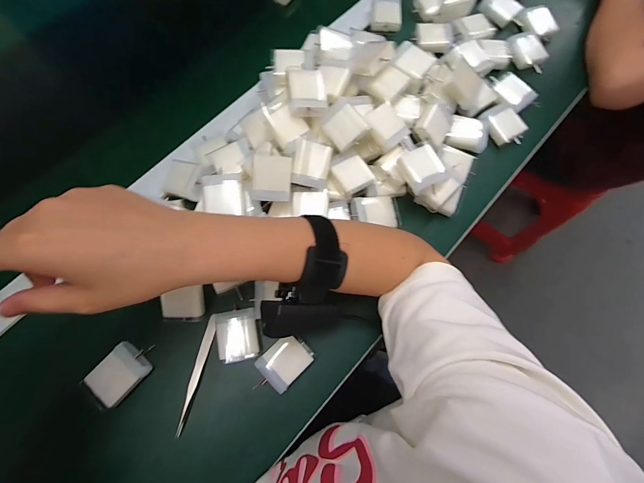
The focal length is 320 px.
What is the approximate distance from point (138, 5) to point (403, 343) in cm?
70.8

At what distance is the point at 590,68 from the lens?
440 mm

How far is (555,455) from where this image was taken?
146 mm

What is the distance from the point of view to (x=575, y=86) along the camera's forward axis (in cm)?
45.2

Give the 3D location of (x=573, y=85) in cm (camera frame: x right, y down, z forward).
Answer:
(36.1, -22.4, 45.2)

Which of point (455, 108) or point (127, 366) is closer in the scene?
point (127, 366)

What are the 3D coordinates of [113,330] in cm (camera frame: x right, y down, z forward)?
(-21.7, 9.3, 32.9)

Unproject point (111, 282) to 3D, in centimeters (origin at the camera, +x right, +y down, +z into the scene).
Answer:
(-12.5, 2.5, 18.7)

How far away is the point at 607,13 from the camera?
1.449 feet

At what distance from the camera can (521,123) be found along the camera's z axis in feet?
1.335

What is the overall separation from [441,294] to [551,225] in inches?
33.67

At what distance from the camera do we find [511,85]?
431 millimetres

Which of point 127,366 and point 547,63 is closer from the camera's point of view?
point 127,366

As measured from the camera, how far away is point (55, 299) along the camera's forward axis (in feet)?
0.642

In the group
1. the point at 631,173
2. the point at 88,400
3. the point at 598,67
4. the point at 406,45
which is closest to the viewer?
the point at 88,400

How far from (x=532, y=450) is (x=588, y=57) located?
0.544 m

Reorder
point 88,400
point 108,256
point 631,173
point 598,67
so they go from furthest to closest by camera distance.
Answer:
1. point 631,173
2. point 598,67
3. point 88,400
4. point 108,256

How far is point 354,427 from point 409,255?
163mm

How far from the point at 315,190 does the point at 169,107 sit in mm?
462

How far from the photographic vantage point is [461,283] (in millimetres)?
264

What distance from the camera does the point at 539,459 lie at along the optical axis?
5.73 inches

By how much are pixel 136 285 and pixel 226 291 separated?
15.5cm
